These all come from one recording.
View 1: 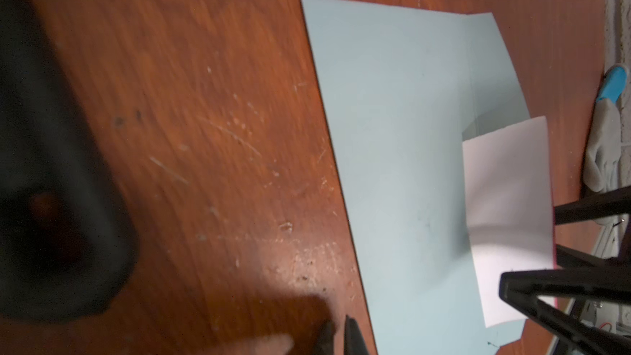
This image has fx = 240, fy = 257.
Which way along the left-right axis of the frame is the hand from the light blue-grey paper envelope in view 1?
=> left
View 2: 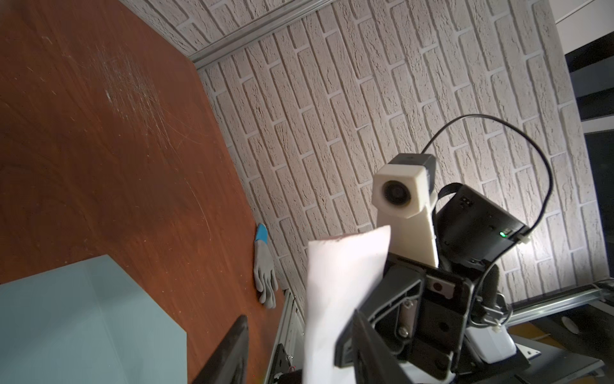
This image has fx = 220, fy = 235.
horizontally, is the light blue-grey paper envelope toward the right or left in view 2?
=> left
